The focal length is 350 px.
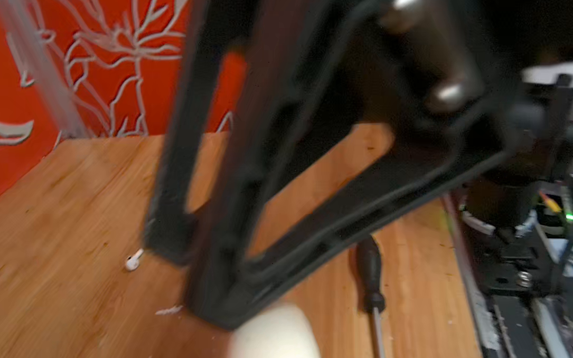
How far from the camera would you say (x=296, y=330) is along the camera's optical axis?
0.246ft

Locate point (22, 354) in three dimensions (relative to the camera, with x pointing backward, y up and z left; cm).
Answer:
(-33.7, -16.8, 27.1)

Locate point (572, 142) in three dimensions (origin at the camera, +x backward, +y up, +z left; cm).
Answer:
(-30.1, 2.6, -23.0)

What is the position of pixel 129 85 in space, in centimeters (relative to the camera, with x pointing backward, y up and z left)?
(-73.9, 17.8, 32.6)

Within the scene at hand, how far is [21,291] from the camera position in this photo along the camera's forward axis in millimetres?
408

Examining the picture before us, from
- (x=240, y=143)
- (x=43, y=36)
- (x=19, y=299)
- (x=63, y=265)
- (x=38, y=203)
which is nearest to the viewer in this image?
(x=240, y=143)

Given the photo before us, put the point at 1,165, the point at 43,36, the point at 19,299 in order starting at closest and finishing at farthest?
the point at 19,299 → the point at 1,165 → the point at 43,36

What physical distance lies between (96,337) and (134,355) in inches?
2.08

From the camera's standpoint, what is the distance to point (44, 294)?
0.40 metres

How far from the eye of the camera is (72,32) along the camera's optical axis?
2.281 feet

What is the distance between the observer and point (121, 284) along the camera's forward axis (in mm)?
397

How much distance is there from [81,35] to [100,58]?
0.05 metres

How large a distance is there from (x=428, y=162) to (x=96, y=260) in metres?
0.46

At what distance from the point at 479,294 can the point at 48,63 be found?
2.757 feet

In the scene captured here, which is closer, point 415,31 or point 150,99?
point 415,31

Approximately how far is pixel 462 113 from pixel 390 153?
0.02 meters

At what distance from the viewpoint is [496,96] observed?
7.8 centimetres

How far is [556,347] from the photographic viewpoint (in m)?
0.29

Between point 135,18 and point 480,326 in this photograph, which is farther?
point 135,18

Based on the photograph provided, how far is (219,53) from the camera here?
0.10m

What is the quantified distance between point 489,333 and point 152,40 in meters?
0.68

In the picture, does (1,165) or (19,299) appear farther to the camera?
(1,165)

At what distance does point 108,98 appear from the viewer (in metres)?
0.76
